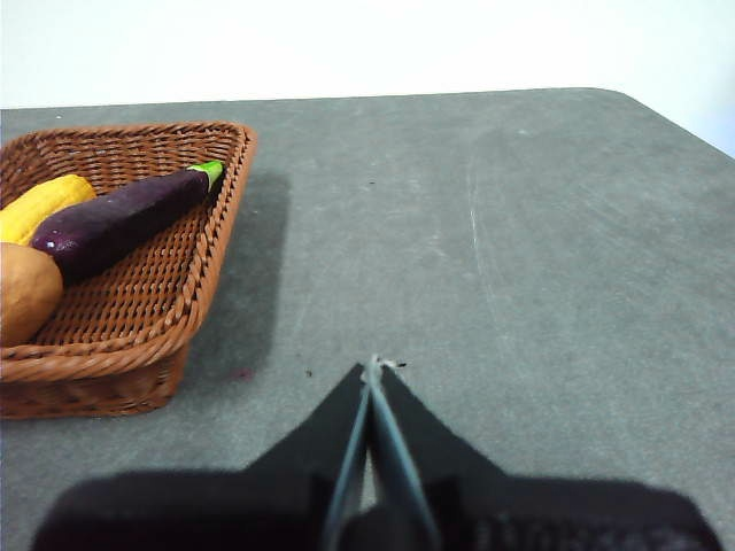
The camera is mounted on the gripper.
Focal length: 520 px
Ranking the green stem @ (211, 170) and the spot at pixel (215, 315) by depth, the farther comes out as the green stem @ (211, 170).
